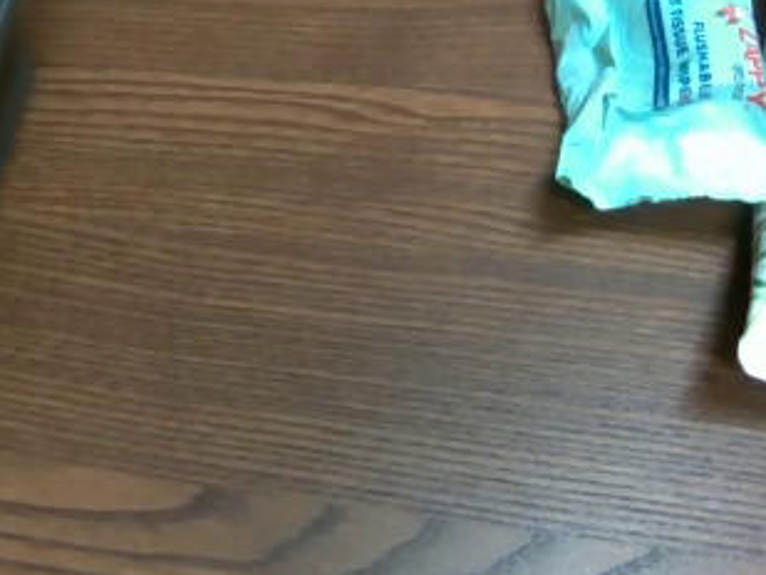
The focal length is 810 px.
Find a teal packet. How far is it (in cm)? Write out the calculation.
Pixel: (675, 135)
Opposite edges: (558, 74), (763, 62)
Apparent size = sqrt((763 - 558)**2 + (74 - 62)**2) = 205 px
Actual size ~ 6.7 cm
Depth = focal length * actual size / apparent size = 810 * 6.7 / 205 = 26.5 cm
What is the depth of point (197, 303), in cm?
27.7
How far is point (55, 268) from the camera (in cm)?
28.8
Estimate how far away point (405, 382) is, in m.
0.257
